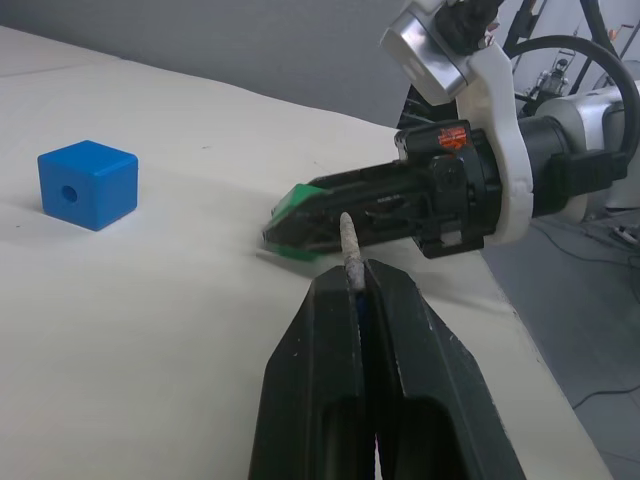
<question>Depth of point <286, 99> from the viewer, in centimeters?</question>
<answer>56.2 cm</answer>
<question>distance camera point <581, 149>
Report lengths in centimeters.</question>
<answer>16.5 cm</answer>
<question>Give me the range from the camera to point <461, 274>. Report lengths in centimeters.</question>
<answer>22.4 cm</answer>
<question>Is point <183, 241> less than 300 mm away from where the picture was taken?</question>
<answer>yes</answer>
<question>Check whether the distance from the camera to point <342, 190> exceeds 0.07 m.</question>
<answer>yes</answer>
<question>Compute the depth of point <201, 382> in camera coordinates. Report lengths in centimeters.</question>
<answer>12.2 cm</answer>
